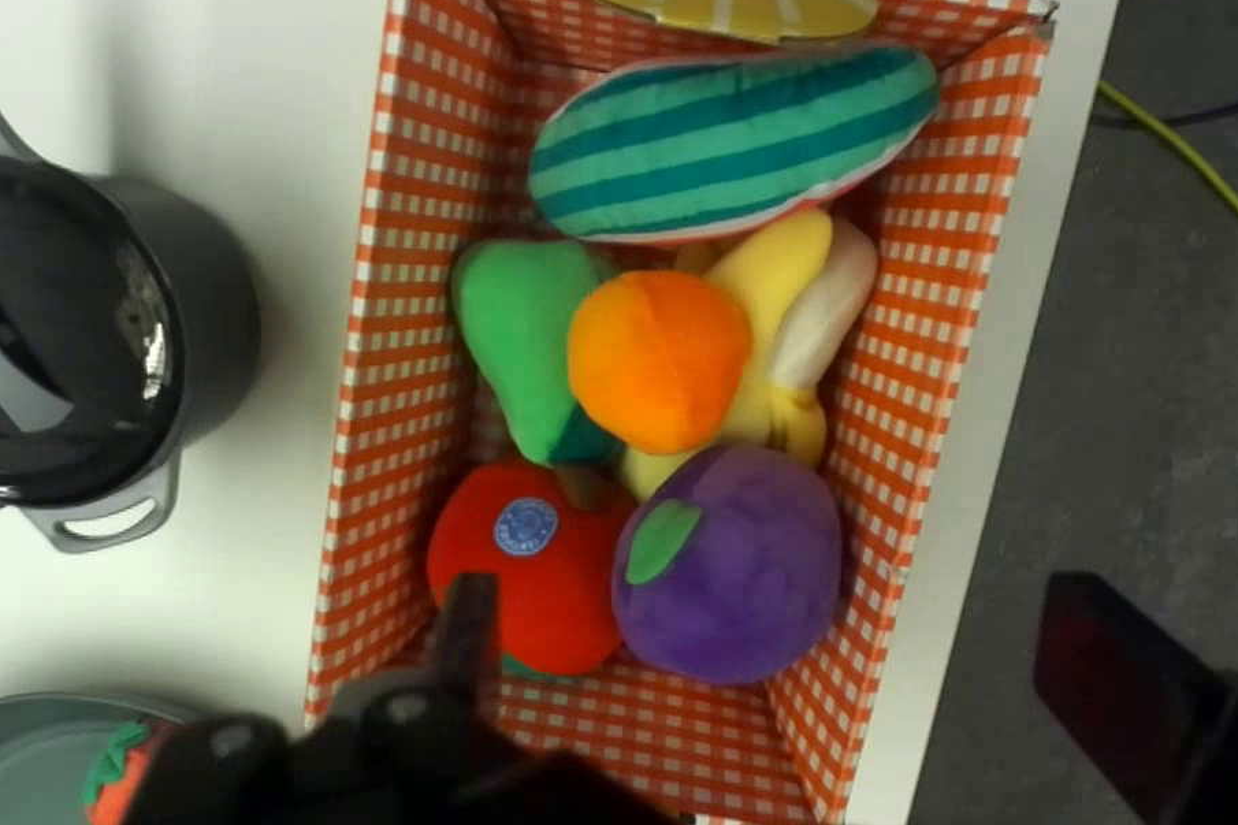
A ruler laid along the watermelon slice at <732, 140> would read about 12.0 cm.
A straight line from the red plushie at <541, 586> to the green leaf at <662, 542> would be 6.0 cm long.
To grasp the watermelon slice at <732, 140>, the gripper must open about 4.4 cm.
